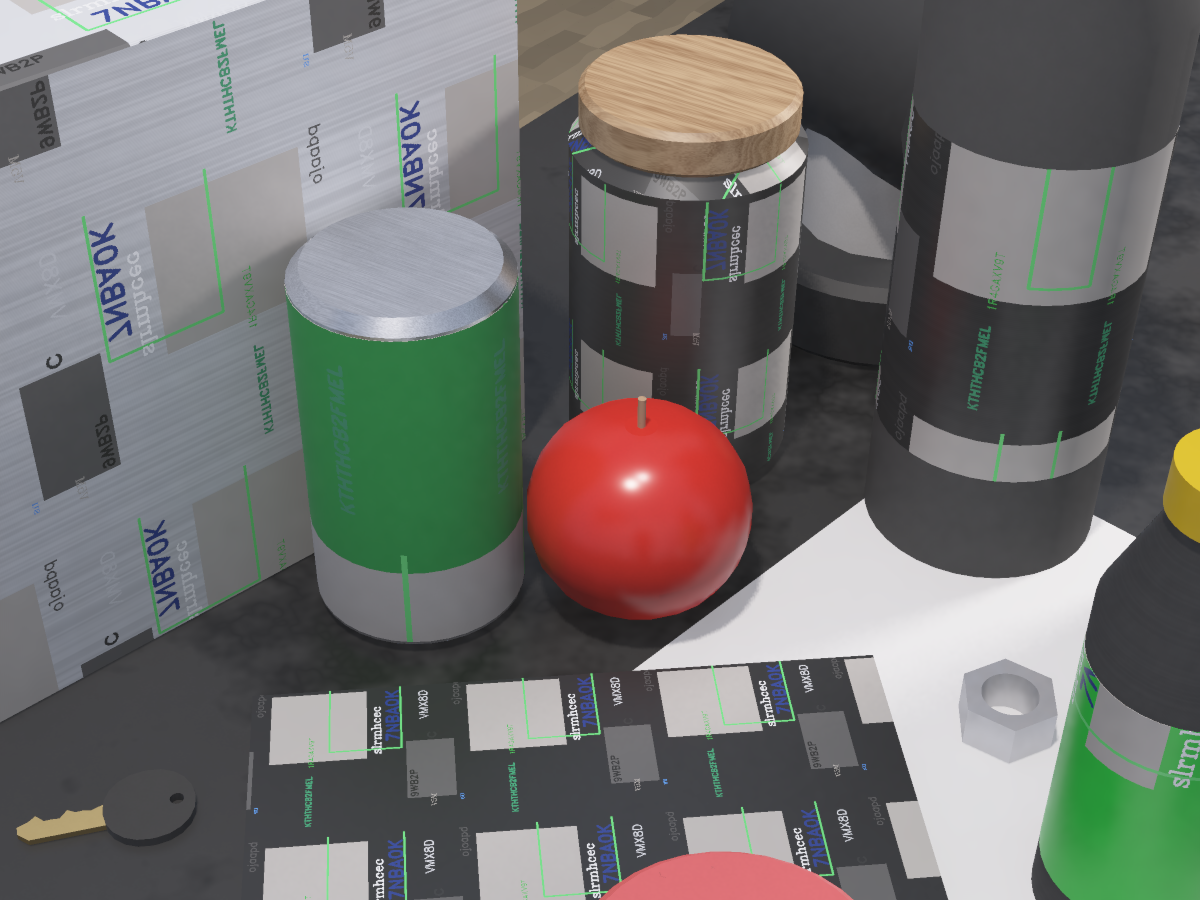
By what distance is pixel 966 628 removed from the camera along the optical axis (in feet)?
1.947

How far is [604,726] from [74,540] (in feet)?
0.530

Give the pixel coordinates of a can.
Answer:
(410, 421)

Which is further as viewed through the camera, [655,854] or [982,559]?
[982,559]

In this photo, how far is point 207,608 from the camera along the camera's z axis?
0.598 metres

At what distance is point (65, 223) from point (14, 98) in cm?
3.9

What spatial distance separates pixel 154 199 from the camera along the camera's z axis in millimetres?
509

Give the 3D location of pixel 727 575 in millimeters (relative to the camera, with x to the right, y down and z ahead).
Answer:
(39, 38, 578)

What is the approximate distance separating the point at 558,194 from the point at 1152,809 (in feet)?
1.395

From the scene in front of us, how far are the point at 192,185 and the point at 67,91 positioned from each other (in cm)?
5.0

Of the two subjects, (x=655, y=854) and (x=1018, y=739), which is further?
(x=1018, y=739)

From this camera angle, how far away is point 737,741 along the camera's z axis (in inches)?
21.11

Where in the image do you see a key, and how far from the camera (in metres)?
[127, 812], 0.530 metres

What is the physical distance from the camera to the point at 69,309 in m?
0.507

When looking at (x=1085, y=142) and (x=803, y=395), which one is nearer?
(x=1085, y=142)

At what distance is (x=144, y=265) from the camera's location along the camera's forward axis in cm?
51.7

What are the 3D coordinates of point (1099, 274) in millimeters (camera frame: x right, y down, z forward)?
(143, -50, 544)

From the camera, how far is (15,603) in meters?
0.542

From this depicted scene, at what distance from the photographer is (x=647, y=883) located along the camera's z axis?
355 mm
